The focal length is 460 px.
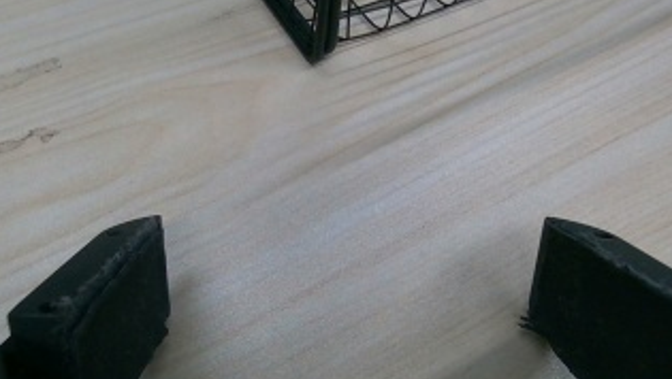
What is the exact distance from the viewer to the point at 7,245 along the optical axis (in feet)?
0.457

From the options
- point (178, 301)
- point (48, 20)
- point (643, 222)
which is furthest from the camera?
point (48, 20)

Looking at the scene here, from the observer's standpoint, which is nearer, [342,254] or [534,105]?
[342,254]

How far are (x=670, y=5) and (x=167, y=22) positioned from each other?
0.228 metres

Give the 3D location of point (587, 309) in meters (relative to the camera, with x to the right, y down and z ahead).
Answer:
(0.047, 0.023, 0.088)

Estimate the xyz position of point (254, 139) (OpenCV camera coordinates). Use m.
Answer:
(-0.030, -0.018, 0.168)

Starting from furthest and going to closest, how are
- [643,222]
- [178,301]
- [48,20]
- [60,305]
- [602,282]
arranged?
[48,20], [643,222], [178,301], [602,282], [60,305]

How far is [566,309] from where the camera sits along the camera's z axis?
3.69 inches

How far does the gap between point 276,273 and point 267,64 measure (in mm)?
88

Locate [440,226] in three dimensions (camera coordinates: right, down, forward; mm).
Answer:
(34, 13, 156)

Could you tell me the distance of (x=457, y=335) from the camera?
13.8cm

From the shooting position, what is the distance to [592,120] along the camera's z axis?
7.34 inches

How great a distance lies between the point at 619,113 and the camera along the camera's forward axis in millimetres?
189

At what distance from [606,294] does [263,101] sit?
0.430 feet

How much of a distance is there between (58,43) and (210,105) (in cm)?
7.2

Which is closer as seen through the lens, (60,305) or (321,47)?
(60,305)

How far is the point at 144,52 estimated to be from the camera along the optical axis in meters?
0.185

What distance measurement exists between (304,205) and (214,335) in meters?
0.051

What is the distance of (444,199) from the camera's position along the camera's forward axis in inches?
6.36

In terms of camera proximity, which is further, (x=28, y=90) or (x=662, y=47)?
(x=662, y=47)

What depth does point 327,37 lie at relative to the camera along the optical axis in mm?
180

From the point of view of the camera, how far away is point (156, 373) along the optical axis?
123 mm

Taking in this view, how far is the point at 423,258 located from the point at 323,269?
0.106 ft
